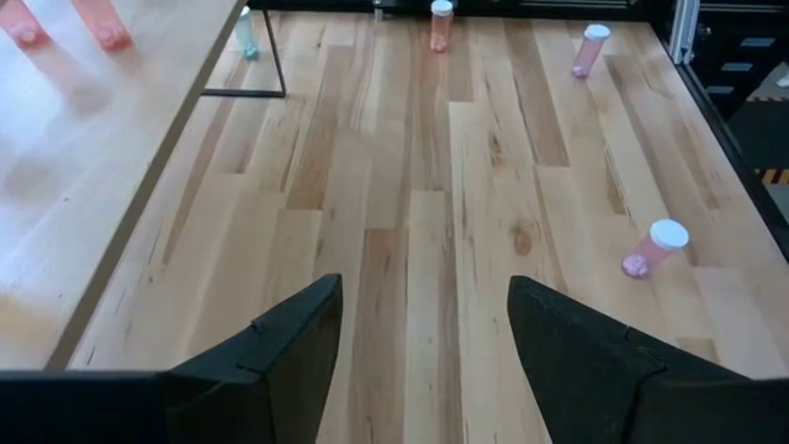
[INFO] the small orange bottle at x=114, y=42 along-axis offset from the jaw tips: 9.3 in
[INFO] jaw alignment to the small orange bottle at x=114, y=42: left 9.0 in, up 3.3 in
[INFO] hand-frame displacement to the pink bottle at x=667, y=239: right 8.0 in, down 2.5 in, forward 7.7 in
